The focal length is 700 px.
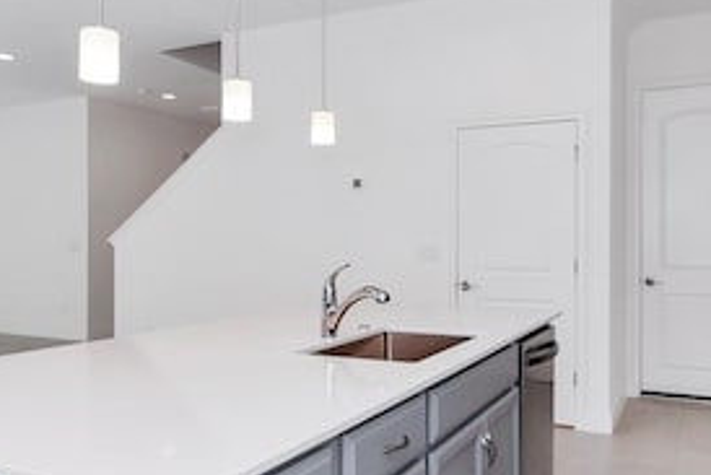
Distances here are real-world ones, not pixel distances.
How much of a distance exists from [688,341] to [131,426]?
5.06 m

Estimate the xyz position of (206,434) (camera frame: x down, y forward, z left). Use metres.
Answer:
(0.37, 1.29, 0.28)

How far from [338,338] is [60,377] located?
988mm

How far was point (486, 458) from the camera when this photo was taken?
219 cm

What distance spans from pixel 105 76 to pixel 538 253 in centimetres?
332

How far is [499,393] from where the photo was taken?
2379 millimetres

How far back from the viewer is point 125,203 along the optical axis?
9042 mm

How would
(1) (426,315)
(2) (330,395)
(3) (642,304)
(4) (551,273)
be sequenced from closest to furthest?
(2) (330,395)
(1) (426,315)
(4) (551,273)
(3) (642,304)

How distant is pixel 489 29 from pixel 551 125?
2.72ft

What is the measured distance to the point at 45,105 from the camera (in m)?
8.71

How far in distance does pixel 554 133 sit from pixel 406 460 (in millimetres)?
3401

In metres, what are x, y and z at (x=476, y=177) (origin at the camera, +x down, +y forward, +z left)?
(-0.41, 4.88, -0.84)

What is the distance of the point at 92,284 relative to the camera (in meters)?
8.45

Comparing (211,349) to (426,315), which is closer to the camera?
(211,349)

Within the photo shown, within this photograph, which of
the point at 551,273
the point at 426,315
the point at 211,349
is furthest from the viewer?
the point at 551,273

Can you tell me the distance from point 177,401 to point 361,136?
12.9ft

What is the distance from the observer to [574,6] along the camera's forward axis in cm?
458

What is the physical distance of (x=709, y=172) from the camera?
5279 mm

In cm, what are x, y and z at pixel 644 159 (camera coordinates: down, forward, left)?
(-60, 550, -226)

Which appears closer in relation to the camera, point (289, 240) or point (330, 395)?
point (330, 395)

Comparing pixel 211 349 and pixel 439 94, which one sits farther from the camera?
pixel 439 94

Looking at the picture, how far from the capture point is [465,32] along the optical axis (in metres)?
4.96

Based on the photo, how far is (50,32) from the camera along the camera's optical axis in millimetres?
5936
